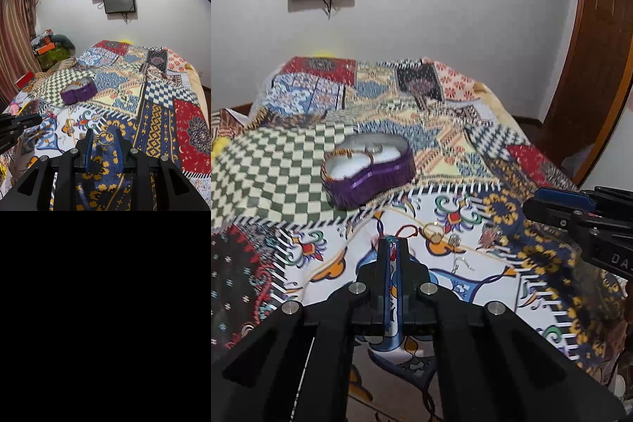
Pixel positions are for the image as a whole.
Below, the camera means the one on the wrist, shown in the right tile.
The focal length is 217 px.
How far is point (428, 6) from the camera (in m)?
1.003
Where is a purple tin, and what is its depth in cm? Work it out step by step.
Position in the image: (369, 172)
Opposite edges: (323, 186), (409, 144)
Size in the image = sqrt((409 - 323)^2 + (186 - 144)^2) = 96 px
Actual size: about 9.8 cm
Distance = focal length * actual size / size in the image = 217 * 9.8 / 96 = 22.2 cm
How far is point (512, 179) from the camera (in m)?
0.272
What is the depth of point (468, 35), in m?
1.182
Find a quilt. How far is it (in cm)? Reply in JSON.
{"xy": [260, 176], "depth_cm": 23.7}
